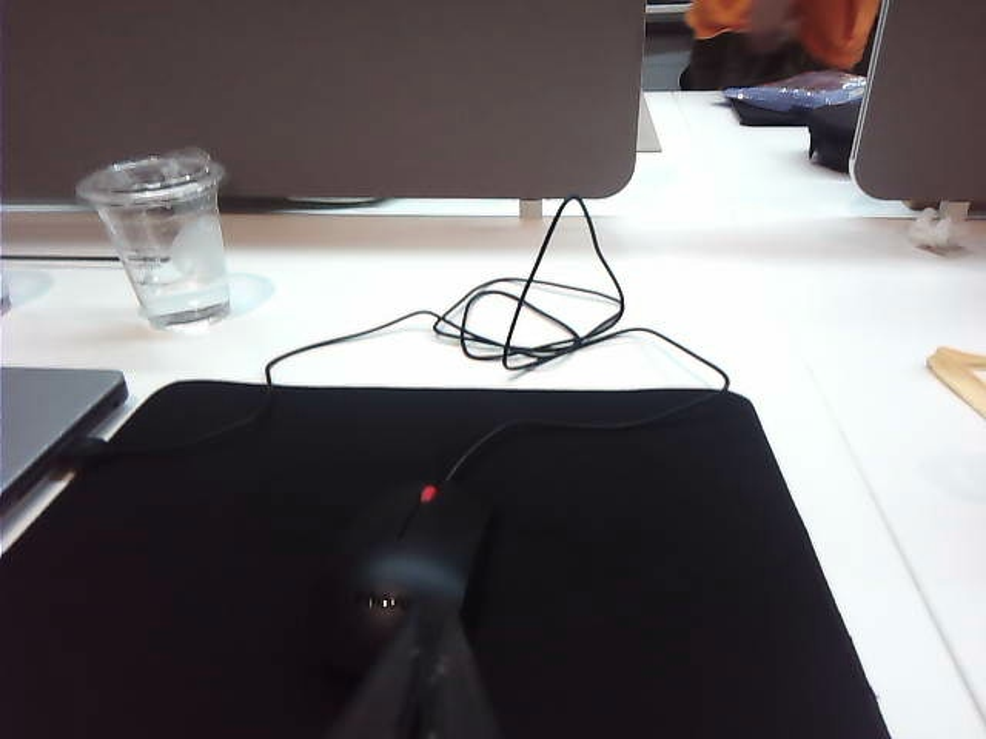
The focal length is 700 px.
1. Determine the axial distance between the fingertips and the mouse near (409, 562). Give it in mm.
127 mm
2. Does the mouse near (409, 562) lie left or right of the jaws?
Left
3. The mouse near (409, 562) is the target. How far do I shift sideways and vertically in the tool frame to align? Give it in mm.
29 mm to the left; 122 mm down
